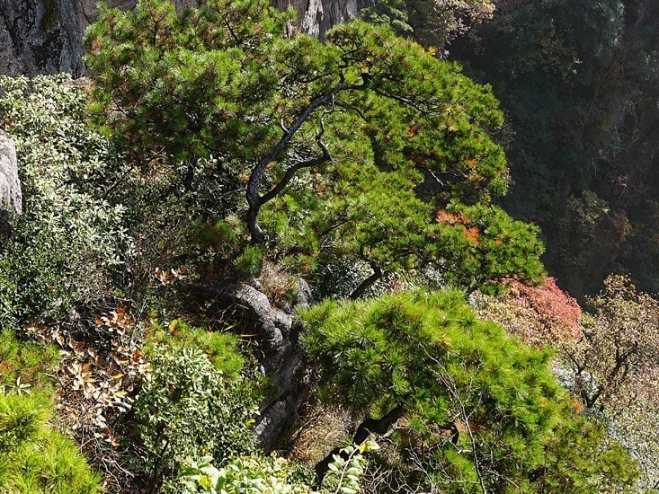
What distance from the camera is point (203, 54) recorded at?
5665mm

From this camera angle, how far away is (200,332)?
5.06 meters

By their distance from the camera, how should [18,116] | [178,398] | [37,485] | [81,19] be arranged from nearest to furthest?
[37,485] → [178,398] → [18,116] → [81,19]

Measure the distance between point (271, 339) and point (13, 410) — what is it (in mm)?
4012

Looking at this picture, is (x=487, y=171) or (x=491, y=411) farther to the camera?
(x=487, y=171)

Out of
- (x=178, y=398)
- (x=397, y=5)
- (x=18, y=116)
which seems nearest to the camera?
(x=178, y=398)

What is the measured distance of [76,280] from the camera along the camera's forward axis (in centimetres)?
480

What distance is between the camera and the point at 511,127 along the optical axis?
21.0 m

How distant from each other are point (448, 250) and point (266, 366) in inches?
87.6

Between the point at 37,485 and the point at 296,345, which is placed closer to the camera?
the point at 37,485

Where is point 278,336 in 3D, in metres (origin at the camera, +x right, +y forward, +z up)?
(-0.54, 6.14, -0.91)

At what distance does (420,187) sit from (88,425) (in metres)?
15.6

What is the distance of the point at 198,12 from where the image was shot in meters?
6.95

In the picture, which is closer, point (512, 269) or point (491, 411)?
point (491, 411)

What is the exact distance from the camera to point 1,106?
20.2 feet

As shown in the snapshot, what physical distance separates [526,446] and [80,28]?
10.0 metres

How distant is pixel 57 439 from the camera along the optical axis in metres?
2.29

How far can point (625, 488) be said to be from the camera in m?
7.00

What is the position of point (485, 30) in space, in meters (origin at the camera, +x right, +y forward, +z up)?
(5.26, 21.05, 7.40)

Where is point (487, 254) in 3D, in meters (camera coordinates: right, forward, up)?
(1.59, 6.38, -0.07)

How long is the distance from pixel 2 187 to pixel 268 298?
3.06 meters

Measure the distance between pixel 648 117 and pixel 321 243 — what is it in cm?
2022

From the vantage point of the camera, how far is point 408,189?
23.7 feet
